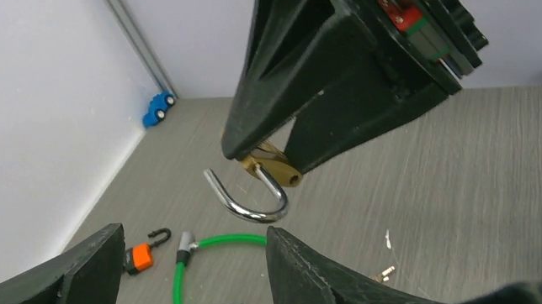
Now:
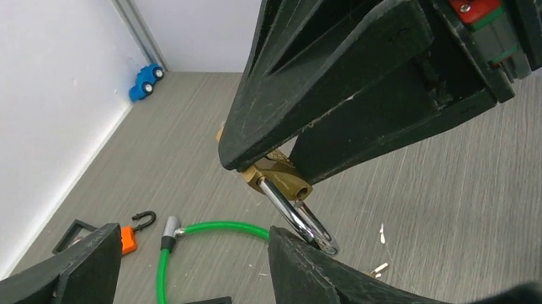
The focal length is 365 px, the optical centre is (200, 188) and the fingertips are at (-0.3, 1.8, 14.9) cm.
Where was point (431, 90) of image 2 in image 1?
[393, 87]
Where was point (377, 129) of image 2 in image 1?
[352, 122]
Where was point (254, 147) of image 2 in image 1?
[249, 138]
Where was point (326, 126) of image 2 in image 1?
[311, 122]
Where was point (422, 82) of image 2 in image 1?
[385, 81]
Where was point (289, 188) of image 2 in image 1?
[281, 175]
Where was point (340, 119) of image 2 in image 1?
[322, 115]
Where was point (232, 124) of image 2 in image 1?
[231, 122]
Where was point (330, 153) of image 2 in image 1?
[315, 145]
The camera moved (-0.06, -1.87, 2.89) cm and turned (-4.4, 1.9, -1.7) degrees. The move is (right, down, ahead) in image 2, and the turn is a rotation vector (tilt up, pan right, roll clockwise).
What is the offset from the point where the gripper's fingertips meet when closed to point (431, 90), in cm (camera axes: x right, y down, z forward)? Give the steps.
Same point in image 1: (393, 87)
Lens distortion: small
Without the rotation = (393, 87) rotated by (4.4, -1.9, 1.7) degrees = (385, 64)
Parallax in x = 385 − 431 = -46 px
Pixels from centre = 385 − 200 = 185 px
Depth = (focal length × move right − pixels from centre × move ahead) ÷ parallax = (365 × (-0.06) − 185 × 2.89) ÷ (-46) = (-21.9 − 534.65) ÷ (-46) = -556.55 ÷ (-46) = 12.1 cm
Right of the camera = (x − centre x) × depth ÷ focal length = (431 − 200) × 12.1 ÷ 365 = 7.7 cm
Down from the camera = (y − centre y) × depth ÷ focal length = (90 − 188) × 12.1 ÷ 365 = -3.2 cm
From the fingertips = (right, down, depth) − fingertips = (7.7, -3.2, 12.1) − (-0.3, 1.8, 14.9) = (8.0, -5.0, -2.8) cm
Would the fingertips close on that exact spot? no
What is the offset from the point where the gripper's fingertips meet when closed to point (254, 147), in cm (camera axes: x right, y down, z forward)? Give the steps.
Same point in image 1: (249, 138)
Lens distortion: small
Without the rotation = (249, 138) rotated by (4.4, -1.9, 1.7) degrees = (239, 111)
Parallax in y = 111 − 147 = -36 px
Pixels from centre = 111 − 188 = -77 px
Depth = (focal length × move down − pixels from centre × move ahead) ÷ parallax = (365 × (-1.87) − (-77) × 2.89) ÷ (-36) = (-682.55 − (-222.53)) ÷ (-36) = -460.02 ÷ (-36) = 12.8 cm
Right of the camera = (x − centre x) × depth ÷ focal length = (254 − 200) × 12.8 ÷ 365 = 1.9 cm
Down from the camera = (y − centre y) × depth ÷ focal length = (147 − 188) × 12.8 ÷ 365 = -1.4 cm
From the fingertips = (right, down, depth) − fingertips = (1.9, -1.4, 12.8) − (-0.3, 1.8, 14.9) = (2.2, -3.2, -2.1) cm
Would the fingertips close on that exact spot? no
